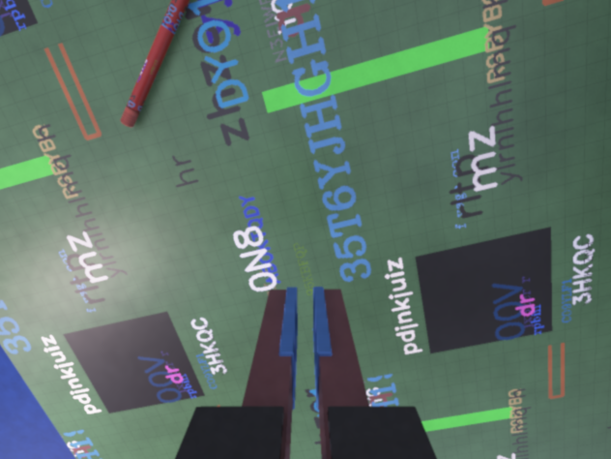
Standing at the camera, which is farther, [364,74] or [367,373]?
[367,373]

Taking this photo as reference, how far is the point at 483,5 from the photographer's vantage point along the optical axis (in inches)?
6.77

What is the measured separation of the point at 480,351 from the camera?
24.4cm

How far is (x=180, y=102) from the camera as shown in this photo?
192mm

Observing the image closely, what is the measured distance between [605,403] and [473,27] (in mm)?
345

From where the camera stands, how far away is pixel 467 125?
19.2cm

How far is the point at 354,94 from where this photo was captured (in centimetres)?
18.8

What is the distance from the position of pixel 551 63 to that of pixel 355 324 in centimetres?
23.1

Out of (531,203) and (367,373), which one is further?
(367,373)

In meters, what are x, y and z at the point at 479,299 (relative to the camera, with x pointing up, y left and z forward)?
(-0.058, -0.143, 0.230)

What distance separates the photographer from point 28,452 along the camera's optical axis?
4.805 feet

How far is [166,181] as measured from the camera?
20.8 cm

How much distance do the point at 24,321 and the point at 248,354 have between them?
0.203 meters

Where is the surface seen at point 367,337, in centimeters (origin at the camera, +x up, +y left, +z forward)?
(-9.5, -5.4, 24.3)

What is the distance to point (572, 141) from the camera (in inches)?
7.61

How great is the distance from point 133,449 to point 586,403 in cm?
44.6
